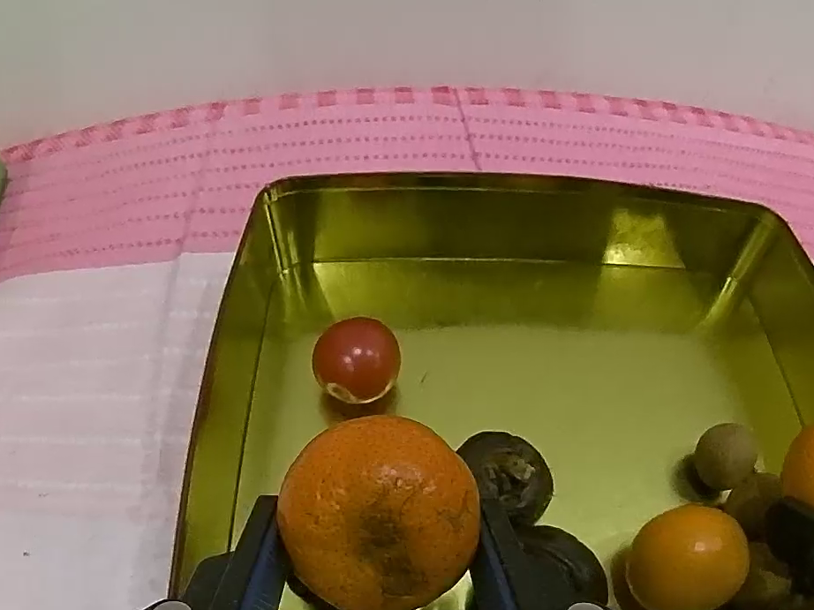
Prompt: If the orange @ (x=375, y=511) tows the small brown round fruit @ (x=724, y=455) behind it, which way is the pair heading in the image, left or right?
Response: Left.

Prompt: Were the wrist camera rolled upside down about its lens axis, would the red tomato @ (x=356, y=359) show up to the right or left of the small brown round fruit @ (x=724, y=455)?
Response: Right.

Prompt: Which vertical edge of the picture, right or left, is nearest to the gold tin tray @ (x=596, y=320)?
Response: Right.

